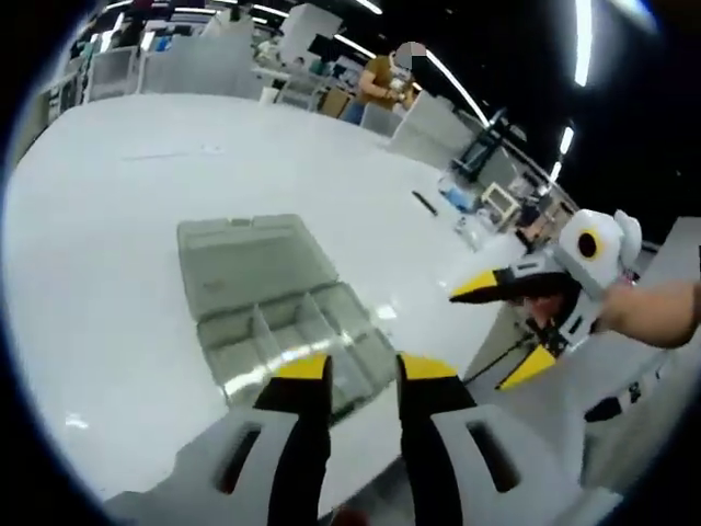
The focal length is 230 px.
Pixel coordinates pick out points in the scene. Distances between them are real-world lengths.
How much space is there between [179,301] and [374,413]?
23.4cm

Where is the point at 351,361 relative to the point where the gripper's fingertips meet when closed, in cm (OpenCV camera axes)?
(-0.6, 4.0, 6.1)

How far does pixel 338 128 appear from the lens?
98.2 centimetres

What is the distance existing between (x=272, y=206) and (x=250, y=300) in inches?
7.86

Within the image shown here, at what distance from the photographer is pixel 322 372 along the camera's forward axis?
3.53 inches

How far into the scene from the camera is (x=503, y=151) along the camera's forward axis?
4.468 meters

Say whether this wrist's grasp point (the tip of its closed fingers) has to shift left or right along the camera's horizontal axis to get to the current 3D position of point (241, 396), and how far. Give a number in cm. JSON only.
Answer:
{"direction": "left", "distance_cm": 10.2}

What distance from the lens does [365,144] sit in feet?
3.205

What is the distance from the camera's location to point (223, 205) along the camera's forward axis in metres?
0.305

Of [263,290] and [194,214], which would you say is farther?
[194,214]

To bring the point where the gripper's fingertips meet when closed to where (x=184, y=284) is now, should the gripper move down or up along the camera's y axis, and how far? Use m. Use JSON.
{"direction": "up", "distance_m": 0.025}

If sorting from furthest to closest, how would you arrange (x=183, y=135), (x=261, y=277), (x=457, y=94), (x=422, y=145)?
(x=457, y=94), (x=422, y=145), (x=183, y=135), (x=261, y=277)

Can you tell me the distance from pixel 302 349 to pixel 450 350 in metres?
0.230

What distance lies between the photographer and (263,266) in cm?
25.4

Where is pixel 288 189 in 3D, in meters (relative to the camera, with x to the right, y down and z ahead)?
(-0.136, -0.125, 0.415)

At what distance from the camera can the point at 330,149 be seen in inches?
27.17

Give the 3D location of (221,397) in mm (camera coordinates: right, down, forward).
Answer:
(-120, 123, 147)

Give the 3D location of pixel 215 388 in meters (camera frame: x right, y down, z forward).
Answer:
(-0.127, 0.116, 0.149)

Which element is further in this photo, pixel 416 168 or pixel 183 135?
pixel 416 168

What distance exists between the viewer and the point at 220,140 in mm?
427

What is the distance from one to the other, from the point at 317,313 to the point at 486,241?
2.825 ft

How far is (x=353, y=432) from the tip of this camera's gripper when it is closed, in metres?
0.134

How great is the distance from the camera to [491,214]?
1093mm

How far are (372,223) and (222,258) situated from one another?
314 mm

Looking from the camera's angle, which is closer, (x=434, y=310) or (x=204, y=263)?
(x=204, y=263)

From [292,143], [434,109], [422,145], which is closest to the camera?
[292,143]

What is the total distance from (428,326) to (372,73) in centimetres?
164.6
